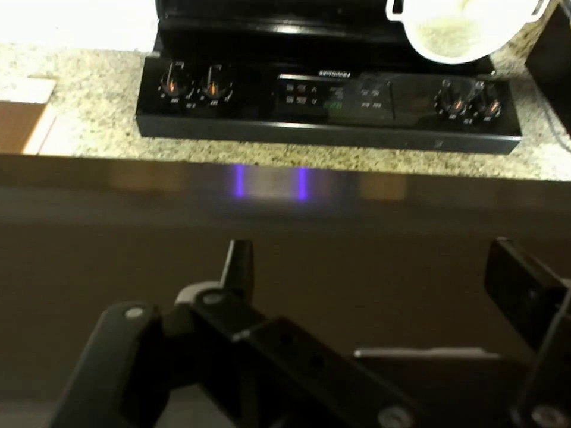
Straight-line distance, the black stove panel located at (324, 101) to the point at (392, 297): 0.66 m.
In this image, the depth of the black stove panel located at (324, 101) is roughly 0.86 m.
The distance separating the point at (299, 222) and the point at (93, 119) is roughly 0.79 m.
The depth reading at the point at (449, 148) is 0.89 m.
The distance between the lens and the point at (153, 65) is 0.85 m.
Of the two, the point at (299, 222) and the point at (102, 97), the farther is the point at (102, 97).
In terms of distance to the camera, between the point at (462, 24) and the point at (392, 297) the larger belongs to the point at (462, 24).
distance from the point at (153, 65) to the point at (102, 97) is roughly 0.16 m
